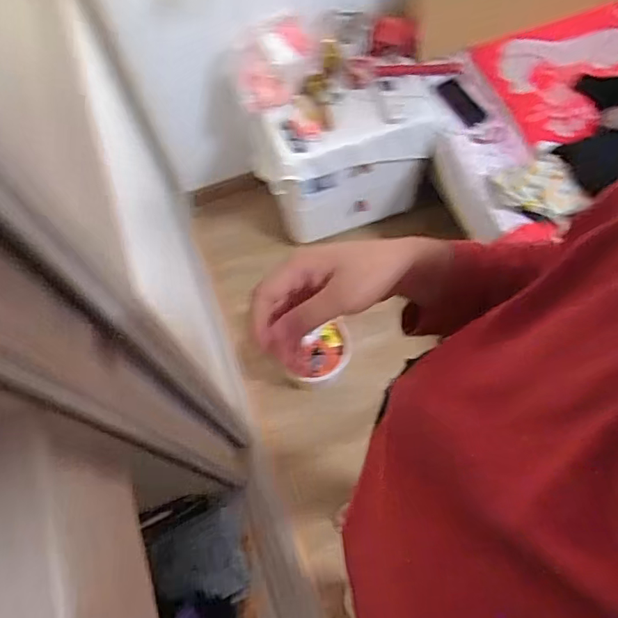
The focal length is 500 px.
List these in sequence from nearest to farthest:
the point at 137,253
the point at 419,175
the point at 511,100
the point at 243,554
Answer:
the point at 243,554 → the point at 511,100 → the point at 419,175 → the point at 137,253

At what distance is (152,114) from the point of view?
1434mm

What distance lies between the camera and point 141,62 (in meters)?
1.261

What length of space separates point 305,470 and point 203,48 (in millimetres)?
1134

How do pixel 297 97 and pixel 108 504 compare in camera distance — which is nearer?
pixel 108 504

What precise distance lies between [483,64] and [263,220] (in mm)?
818

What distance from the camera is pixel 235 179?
1693mm

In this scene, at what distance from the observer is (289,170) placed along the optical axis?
4.092ft

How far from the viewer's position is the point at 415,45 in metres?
1.450

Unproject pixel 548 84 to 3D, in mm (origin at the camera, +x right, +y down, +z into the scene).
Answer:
(623, -583, 1301)

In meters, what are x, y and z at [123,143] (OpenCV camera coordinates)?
(-0.546, -0.488, 1.473)

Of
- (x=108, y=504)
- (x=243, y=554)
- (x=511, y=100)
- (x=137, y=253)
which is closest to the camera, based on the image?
(x=108, y=504)

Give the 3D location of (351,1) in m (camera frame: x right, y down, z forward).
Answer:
(0.117, -0.856, 1.392)

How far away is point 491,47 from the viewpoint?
4.441ft

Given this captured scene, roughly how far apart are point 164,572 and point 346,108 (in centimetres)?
118.2

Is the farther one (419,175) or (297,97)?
(419,175)

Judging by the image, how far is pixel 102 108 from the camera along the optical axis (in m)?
1.343

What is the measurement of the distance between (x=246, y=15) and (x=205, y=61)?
162 millimetres

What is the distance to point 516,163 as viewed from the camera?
1.258 m

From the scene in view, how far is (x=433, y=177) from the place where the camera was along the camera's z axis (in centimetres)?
147.0

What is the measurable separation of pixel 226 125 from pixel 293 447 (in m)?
0.894

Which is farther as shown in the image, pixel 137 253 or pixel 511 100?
pixel 137 253

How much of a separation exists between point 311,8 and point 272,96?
0.271 metres
